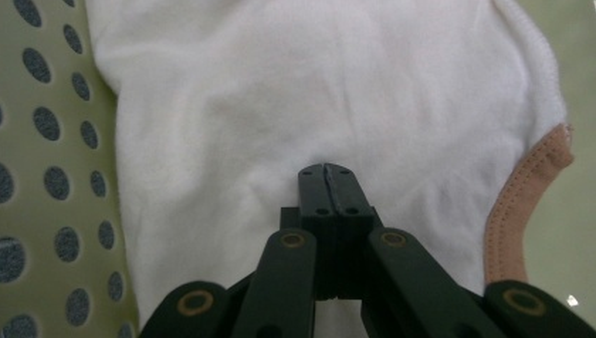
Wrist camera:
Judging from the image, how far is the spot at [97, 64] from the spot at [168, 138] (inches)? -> 1.4 in.
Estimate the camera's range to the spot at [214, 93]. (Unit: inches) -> 4.4 in.
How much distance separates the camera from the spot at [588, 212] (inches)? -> 4.7 in.
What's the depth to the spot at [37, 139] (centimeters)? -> 7.5 cm.
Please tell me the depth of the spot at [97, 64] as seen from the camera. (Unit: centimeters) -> 10.9 cm.
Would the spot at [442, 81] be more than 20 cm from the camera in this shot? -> Nope.
